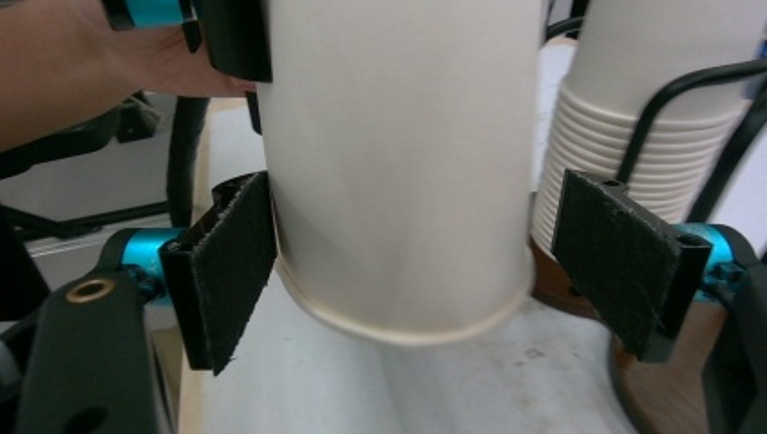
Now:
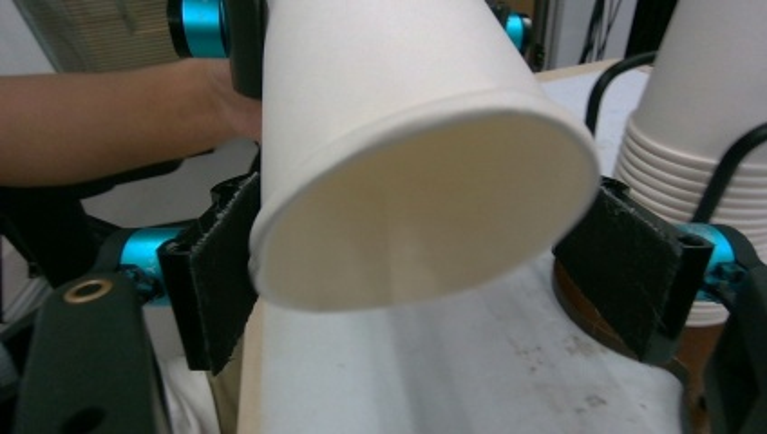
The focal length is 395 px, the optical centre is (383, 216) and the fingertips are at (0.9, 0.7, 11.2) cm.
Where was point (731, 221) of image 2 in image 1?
[648, 176]
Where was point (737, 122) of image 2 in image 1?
[653, 78]
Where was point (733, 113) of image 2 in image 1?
[650, 69]
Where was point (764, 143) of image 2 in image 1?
[674, 98]
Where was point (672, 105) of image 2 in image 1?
[597, 65]
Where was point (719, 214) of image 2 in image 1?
[638, 169]
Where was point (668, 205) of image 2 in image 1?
[596, 163]
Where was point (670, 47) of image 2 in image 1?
[595, 11]
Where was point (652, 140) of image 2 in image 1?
[582, 100]
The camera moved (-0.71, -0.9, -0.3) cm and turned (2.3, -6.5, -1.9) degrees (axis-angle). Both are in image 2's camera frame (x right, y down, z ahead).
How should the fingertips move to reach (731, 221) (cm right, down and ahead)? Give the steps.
In image 1: (648, 176)
Lens distortion: small
Without the rotation = (648, 176) rotated by (-2.3, 6.5, 1.9) degrees = (719, 199)
Parallax in y = 199 - 221 = -22 px
Pixels from centre = 199 - 216 = -17 px
Depth = (focal length * move down - pixels from centre * move ahead) / parallax = (395 * (-0.9) - (-17) * (-0.3)) / (-22) = (-355.5 - 5.1) / (-22) = -360.6 / (-22) = 16.4 cm
Right of the camera: about 14.7 cm
Down from the camera: about 0.2 cm
From the fingertips = (right, down, depth) - fingertips = (14.7, 0.2, 16.4) - (0.9, 0.7, 11.2) = (13.8, -0.5, 5.2) cm
Between the fingers? no
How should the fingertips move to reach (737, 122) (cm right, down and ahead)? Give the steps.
In image 1: (653, 78)
Lens distortion: small
Without the rotation = (653, 78) rotated by (-2.3, 6.5, 1.9) degrees = (725, 94)
Parallax in y = 94 - 122 = -28 px
Pixels from centre = 94 - 216 = -122 px
Depth = (focal length * move down - pixels from centre * move ahead) / parallax = (395 * (-0.9) - (-122) * (-0.3)) / (-28) = (-355.5 - 36.6) / (-28) = -392.1 / (-28) = 14.0 cm
Right of the camera: about 12.7 cm
Down from the camera: about -3.4 cm
From the fingertips = (right, down, depth) - fingertips = (12.7, -3.4, 14.0) - (0.9, 0.7, 11.2) = (11.8, -4.1, 2.8) cm
Between the fingers? no
